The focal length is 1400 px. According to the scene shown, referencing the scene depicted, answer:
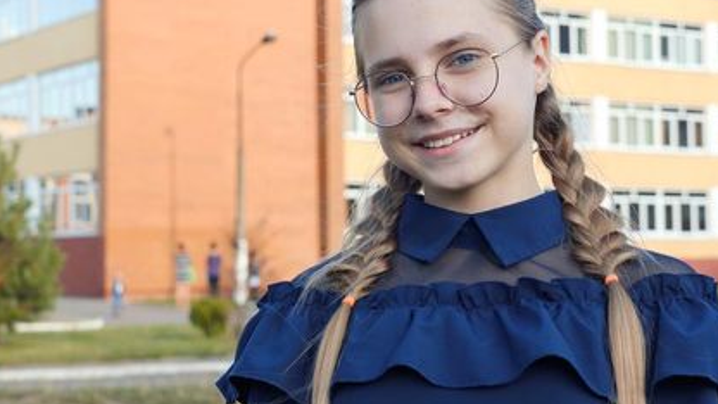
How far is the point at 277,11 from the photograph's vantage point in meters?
43.3

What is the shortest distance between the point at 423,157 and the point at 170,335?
2041cm

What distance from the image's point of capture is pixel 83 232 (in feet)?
138

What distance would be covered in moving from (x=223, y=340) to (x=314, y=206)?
24803mm

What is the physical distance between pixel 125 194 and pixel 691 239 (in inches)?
856

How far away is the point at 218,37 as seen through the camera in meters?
42.4

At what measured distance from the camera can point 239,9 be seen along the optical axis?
42.7 metres

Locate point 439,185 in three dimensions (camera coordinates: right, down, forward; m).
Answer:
(0.12, -0.03, 2.17)

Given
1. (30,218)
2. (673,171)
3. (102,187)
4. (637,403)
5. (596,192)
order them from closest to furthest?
(637,403), (596,192), (30,218), (102,187), (673,171)

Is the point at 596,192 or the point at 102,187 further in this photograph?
the point at 102,187

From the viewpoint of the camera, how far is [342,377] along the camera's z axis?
2.02m

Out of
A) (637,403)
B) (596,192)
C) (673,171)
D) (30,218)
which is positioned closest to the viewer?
(637,403)

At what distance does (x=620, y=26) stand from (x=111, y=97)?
64.6 feet

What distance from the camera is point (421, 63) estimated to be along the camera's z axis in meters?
2.14

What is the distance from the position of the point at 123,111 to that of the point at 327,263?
39670 millimetres

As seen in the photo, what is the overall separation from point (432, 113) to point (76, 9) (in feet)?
138

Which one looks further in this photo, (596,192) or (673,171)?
(673,171)

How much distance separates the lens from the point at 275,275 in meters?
42.2

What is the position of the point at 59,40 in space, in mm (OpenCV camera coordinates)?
(-9446, -5088, 43762)

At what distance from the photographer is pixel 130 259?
134 ft

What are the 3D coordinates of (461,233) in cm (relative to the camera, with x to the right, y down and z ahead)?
(16, 5, 217)

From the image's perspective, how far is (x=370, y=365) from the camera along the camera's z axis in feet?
6.60
